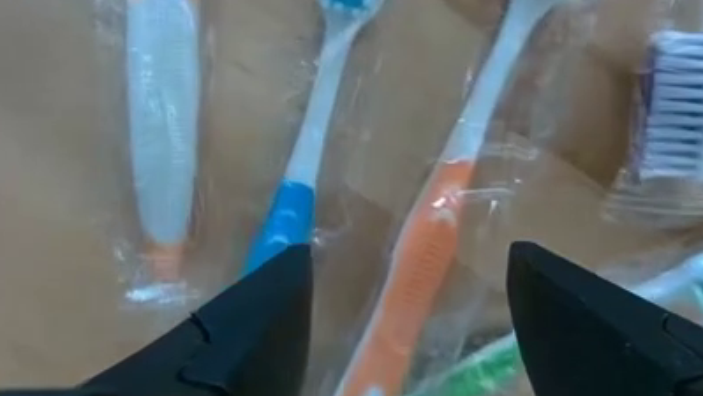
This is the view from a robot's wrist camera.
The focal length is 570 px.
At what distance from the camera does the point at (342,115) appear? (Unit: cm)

Looks like 12.2 centimeters.

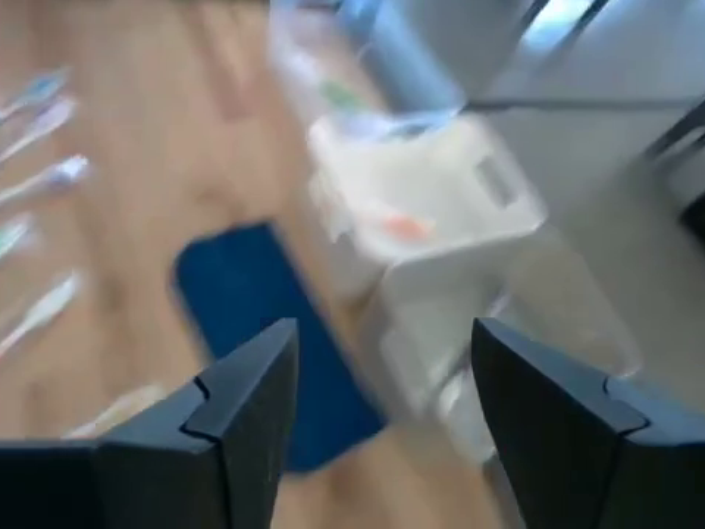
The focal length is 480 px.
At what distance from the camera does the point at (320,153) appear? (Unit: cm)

Looks like 37.5 centimeters.

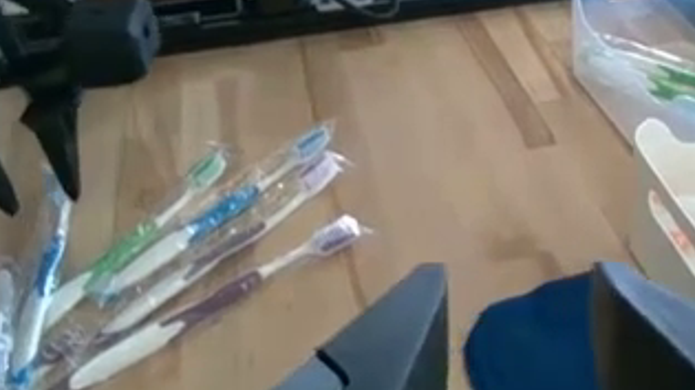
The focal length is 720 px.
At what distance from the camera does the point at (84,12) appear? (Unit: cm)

Looks like 41.9 centimeters.

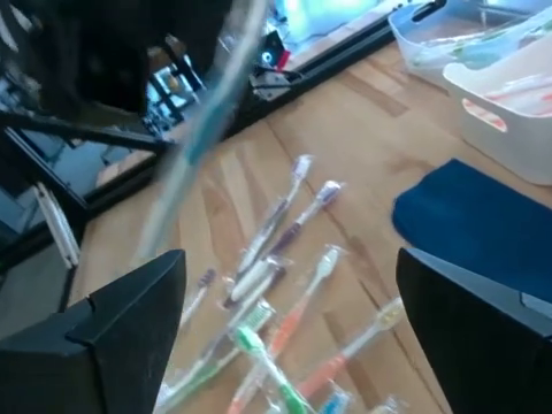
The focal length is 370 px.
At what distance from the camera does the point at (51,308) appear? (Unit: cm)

Looks like 53.0 centimeters.

